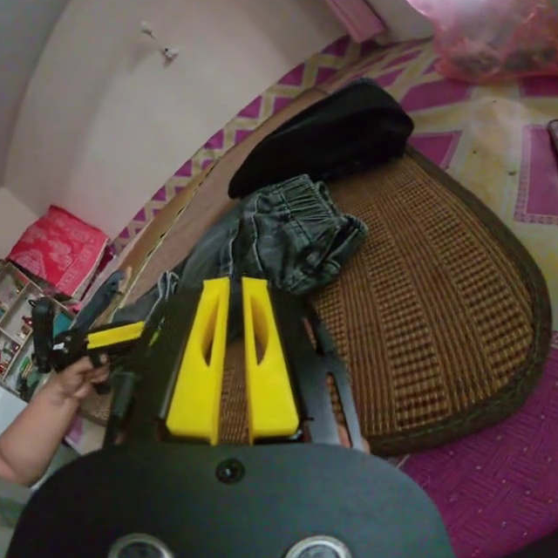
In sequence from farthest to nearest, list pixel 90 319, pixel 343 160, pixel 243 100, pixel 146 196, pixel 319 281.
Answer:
pixel 146 196, pixel 243 100, pixel 90 319, pixel 343 160, pixel 319 281

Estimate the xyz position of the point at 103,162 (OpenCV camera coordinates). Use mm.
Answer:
(-1860, -1295, 2039)

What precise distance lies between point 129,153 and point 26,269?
198.4cm

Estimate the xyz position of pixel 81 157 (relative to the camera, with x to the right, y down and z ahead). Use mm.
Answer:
(-2144, -1394, 1950)

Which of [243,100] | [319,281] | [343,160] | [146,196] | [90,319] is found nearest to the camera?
[319,281]

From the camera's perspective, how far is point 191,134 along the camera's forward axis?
192.2cm

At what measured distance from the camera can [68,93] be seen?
138.8 centimetres

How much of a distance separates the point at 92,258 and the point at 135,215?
87.5 centimetres

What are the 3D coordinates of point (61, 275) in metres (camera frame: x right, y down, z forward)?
(-2.676, -0.038, 2.266)

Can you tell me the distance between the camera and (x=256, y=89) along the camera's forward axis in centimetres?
165.3

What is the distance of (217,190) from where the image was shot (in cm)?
115.9

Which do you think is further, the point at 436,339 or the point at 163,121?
the point at 163,121

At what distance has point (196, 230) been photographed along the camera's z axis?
917 millimetres

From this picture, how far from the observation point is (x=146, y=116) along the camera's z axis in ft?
5.720

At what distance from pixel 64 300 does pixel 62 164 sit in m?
1.751

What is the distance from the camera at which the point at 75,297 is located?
2.368 metres

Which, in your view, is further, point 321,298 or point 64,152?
point 64,152

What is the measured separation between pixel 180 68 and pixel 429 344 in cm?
237.0

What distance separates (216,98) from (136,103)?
77.0 cm

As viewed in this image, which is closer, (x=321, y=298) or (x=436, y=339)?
(x=436, y=339)

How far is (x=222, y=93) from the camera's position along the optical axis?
1.666m

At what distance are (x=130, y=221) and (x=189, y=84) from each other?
181.5 cm

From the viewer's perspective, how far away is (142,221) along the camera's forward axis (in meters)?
2.620
